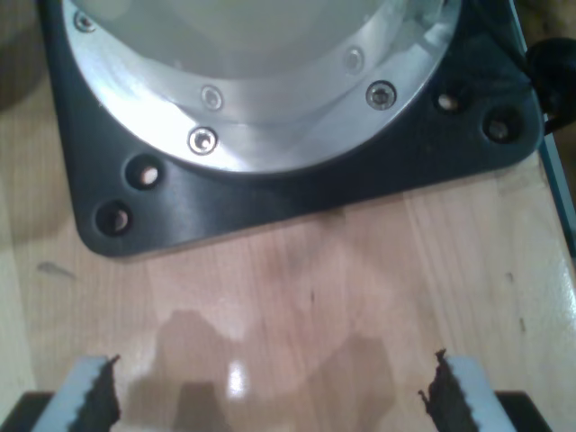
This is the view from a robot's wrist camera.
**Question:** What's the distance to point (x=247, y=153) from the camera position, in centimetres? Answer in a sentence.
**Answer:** Along the camera's viewing axis, point (x=247, y=153) is 15.9cm out.

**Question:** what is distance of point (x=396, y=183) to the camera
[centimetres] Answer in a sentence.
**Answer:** Along the camera's viewing axis, point (x=396, y=183) is 16.5cm out.

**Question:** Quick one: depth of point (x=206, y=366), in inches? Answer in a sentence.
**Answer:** Relative to the camera, point (x=206, y=366) sits at a depth of 6.7in.

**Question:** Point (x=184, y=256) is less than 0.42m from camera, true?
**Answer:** yes

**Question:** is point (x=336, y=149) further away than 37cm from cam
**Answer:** no

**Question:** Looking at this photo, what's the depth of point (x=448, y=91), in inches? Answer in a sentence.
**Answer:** The distance between the lens and point (x=448, y=91) is 6.6in.

